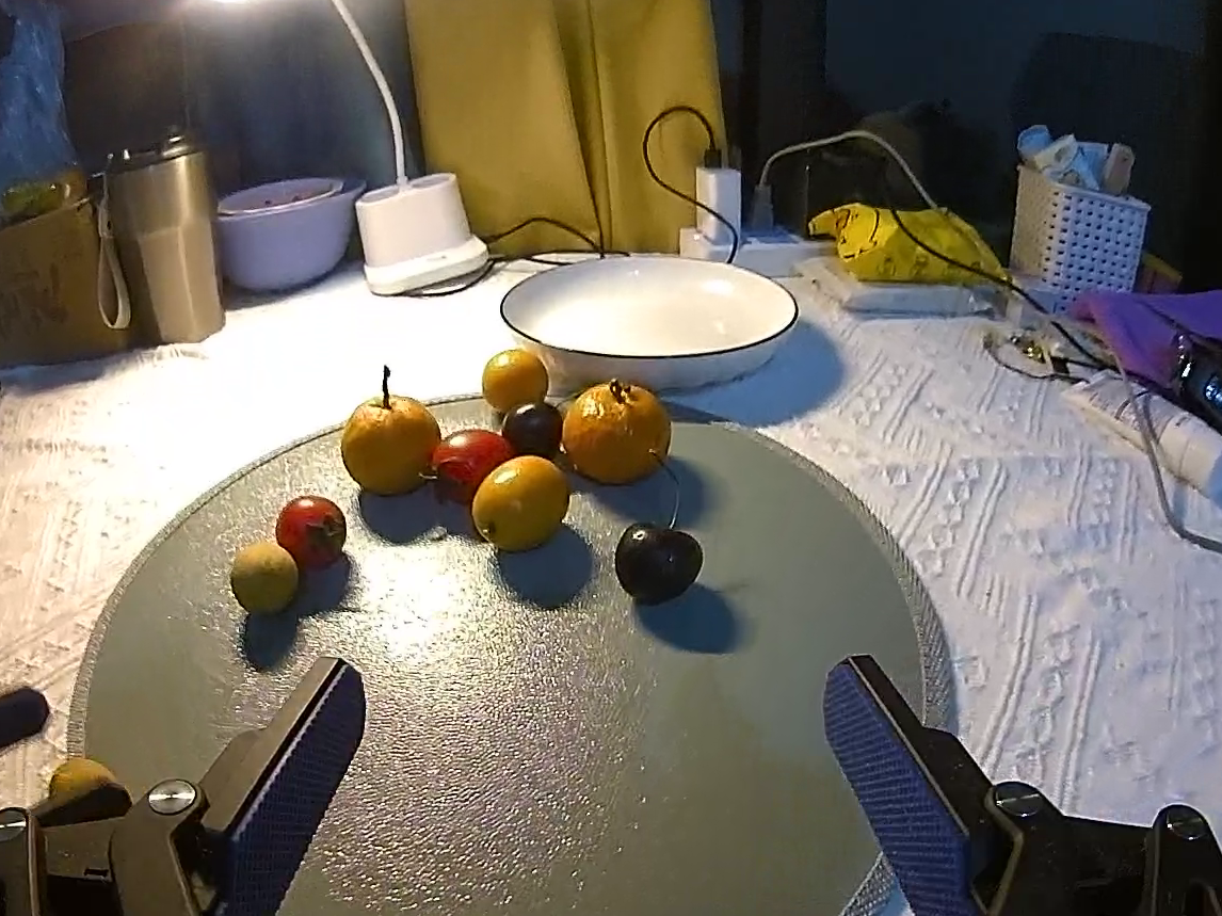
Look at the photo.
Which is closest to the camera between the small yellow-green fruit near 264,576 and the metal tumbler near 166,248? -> The small yellow-green fruit.
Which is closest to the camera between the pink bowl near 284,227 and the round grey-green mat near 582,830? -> The round grey-green mat.
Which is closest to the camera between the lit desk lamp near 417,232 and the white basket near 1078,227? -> The white basket.
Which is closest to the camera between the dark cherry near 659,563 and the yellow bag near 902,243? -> The dark cherry.
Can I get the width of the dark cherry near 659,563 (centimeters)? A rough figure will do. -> 3cm.
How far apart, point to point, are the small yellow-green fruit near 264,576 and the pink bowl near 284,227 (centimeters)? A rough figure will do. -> 37cm.
